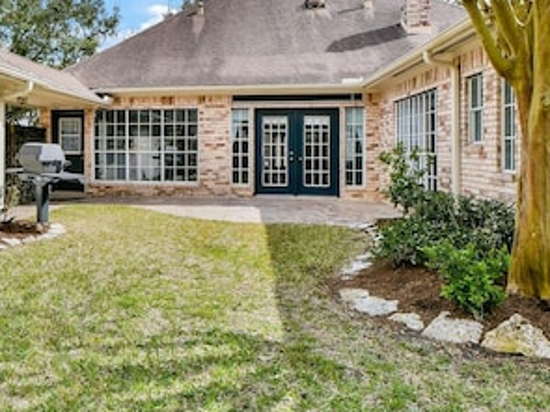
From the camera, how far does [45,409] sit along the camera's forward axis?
9.11 ft

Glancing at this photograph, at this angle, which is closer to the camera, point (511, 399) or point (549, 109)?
point (511, 399)

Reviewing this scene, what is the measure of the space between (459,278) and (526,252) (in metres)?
0.50

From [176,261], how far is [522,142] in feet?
10.9

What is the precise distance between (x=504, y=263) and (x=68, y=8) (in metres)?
20.2

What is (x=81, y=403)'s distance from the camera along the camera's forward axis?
2864 millimetres

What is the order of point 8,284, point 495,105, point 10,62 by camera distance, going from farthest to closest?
1. point 10,62
2. point 495,105
3. point 8,284

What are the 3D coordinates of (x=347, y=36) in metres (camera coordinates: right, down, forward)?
(1.61, -3.94, 13.90)

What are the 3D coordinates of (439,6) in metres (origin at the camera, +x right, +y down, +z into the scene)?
(3.81, -4.80, 14.74)

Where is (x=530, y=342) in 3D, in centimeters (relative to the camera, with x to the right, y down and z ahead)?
(145, 78, 400)

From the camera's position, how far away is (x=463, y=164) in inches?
341

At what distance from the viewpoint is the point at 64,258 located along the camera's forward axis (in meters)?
6.13

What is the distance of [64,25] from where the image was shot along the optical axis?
2079cm

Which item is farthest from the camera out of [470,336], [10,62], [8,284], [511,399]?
[10,62]

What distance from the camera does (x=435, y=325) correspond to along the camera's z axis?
14.0 ft

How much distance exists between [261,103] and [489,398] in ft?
33.3

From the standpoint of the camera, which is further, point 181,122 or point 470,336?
point 181,122

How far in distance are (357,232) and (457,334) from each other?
4313 mm

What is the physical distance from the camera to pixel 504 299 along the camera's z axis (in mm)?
4476

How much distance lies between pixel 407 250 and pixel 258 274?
1346 mm

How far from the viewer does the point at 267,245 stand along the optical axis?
7314mm

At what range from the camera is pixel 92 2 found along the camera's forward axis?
850 inches

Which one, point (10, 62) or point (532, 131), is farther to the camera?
point (10, 62)
